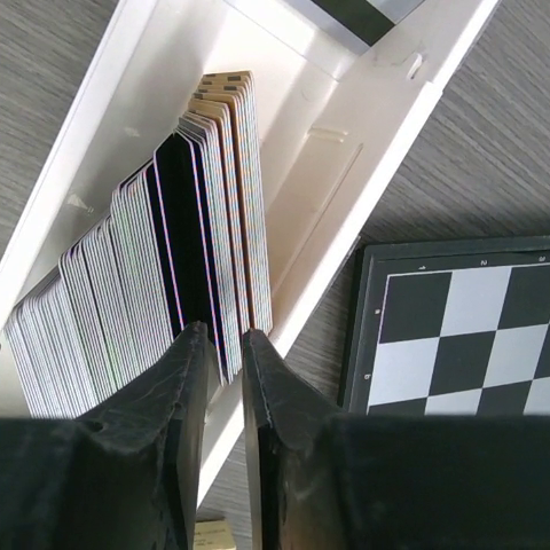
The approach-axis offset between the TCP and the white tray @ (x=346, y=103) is 9.4 centimetres.
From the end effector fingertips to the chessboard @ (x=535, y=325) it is 20.5 centimetres.
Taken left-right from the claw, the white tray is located 4.7 centimetres right.
